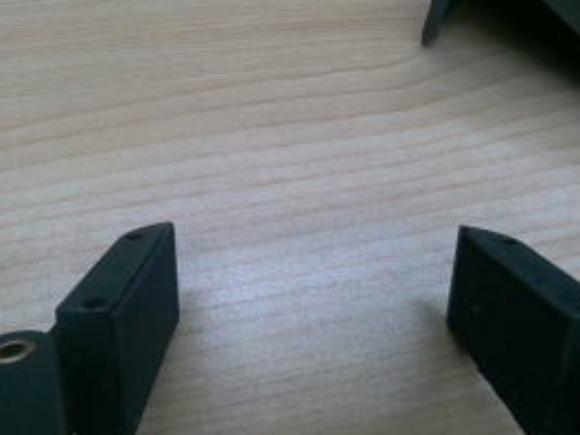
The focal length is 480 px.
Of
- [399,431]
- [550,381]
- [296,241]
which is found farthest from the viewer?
[296,241]

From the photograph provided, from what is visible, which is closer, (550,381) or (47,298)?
(550,381)

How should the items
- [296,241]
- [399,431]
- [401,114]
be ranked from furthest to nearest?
[401,114], [296,241], [399,431]

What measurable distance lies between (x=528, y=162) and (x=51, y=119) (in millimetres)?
137

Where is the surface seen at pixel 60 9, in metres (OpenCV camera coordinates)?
(-0.079, -0.072, 0.162)

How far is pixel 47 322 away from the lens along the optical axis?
0.346 ft

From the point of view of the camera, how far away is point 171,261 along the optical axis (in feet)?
0.29

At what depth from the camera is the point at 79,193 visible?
123mm

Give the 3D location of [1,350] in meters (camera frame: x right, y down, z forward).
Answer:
(-0.038, 0.018, 0.060)

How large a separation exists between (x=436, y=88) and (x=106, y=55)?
10.5cm

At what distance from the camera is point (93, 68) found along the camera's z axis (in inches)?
5.81

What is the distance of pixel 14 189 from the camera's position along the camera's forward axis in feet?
0.41

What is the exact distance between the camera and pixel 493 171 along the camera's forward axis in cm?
13.4

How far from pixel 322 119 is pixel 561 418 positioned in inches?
3.82

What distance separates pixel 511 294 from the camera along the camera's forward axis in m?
0.08

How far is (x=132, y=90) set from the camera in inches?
5.65

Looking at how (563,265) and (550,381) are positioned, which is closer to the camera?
(550,381)

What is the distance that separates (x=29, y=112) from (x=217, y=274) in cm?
7.8

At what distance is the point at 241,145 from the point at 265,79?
27 mm

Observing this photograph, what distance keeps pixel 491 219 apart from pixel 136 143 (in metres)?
0.10

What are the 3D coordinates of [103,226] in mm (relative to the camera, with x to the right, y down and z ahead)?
(-47, 2, 119)

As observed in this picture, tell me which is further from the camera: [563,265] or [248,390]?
[563,265]

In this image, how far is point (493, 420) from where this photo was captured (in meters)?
0.10
